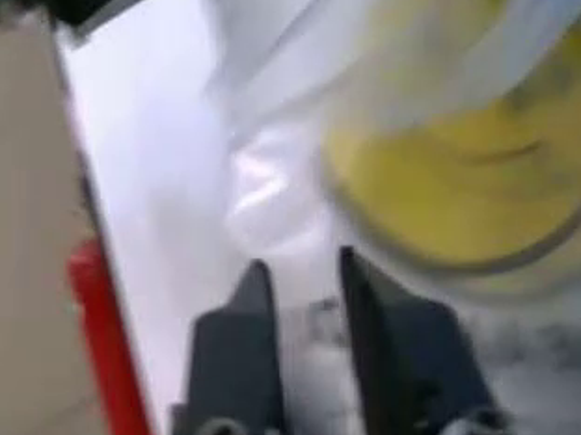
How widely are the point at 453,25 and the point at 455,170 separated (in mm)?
52

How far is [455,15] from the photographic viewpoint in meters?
0.301

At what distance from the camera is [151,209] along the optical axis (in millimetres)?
777

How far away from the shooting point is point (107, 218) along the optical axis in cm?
90.8

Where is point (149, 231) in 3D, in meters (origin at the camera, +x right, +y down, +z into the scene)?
(-0.188, 0.014, 0.794)

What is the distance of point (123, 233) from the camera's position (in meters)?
0.866

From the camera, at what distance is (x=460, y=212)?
0.302 meters

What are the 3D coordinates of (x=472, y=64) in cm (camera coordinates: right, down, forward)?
(8.6, -5.4, 30.0)

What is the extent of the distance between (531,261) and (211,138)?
406mm

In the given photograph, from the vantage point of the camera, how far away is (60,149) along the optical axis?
7.263 feet

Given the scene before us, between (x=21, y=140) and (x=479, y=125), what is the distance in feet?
6.972

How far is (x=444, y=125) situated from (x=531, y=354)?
9.3 centimetres

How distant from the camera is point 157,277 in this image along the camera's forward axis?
0.802 m

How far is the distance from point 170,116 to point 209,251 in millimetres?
124

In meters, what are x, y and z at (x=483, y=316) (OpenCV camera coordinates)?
(0.092, 0.036, 0.296)

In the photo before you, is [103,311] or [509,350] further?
[103,311]

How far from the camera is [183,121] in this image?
2.198 feet

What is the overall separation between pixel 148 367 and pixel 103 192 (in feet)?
0.688

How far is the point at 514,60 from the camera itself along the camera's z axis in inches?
11.36

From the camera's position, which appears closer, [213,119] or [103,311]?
[213,119]

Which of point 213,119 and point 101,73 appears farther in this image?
point 101,73

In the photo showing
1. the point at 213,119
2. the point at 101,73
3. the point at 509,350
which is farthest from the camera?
the point at 101,73

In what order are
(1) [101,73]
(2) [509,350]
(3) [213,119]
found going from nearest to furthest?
(2) [509,350], (3) [213,119], (1) [101,73]
